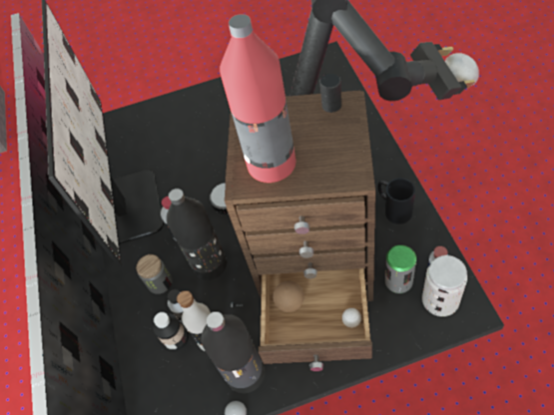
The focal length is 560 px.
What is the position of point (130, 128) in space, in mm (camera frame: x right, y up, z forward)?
(-450, 244, 1750)

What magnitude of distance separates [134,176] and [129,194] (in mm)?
62

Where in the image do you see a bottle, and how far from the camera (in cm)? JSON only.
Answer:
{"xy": [170, 331], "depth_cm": 125.8}

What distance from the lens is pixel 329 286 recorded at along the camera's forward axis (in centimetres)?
125.2

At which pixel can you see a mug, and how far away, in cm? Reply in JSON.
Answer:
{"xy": [398, 192], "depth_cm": 143.3}

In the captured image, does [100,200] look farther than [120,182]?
No

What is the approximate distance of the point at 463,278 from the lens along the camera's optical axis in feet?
3.847

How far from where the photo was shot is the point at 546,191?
2403mm

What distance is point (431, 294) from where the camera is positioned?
1222 millimetres

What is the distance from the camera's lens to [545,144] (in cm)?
254.0

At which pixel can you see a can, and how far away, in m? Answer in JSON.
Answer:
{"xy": [399, 268], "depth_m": 1.234}

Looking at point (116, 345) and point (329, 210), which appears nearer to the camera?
point (329, 210)

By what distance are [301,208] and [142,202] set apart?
0.720 meters

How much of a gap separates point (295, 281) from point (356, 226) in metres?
0.285

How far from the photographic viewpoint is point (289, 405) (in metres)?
1.225

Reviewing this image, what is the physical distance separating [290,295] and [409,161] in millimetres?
1574

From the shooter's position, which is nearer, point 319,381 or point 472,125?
point 319,381

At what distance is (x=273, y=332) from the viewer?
1211 mm

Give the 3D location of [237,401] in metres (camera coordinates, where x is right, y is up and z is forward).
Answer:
(-0.084, -0.413, 1.213)

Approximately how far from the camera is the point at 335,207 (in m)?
0.980
